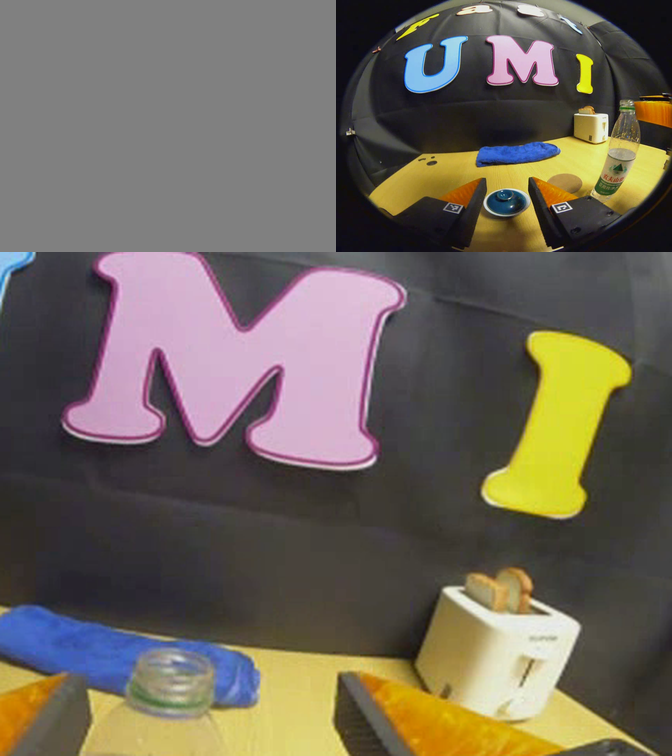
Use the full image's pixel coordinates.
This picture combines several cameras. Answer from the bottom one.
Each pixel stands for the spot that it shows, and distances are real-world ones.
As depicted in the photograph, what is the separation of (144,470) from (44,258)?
38.9cm

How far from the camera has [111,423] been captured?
623 mm

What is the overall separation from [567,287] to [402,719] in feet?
2.95

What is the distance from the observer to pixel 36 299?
576 millimetres

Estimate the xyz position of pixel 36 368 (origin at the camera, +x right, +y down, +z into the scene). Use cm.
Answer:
(-39.2, -22.2, 59.2)

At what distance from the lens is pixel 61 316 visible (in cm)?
59.0

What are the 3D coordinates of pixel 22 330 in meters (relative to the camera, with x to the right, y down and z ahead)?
(-0.412, -0.287, 0.578)

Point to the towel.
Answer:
(102, 650)

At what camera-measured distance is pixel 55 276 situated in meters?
0.58

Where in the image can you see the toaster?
[494,649]

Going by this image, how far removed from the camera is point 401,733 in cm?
11.2

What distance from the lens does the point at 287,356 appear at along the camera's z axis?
0.66 metres

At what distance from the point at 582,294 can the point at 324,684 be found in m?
0.84

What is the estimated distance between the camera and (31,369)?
0.59 m

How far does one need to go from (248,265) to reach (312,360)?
177 mm

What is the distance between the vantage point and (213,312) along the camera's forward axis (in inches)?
24.79
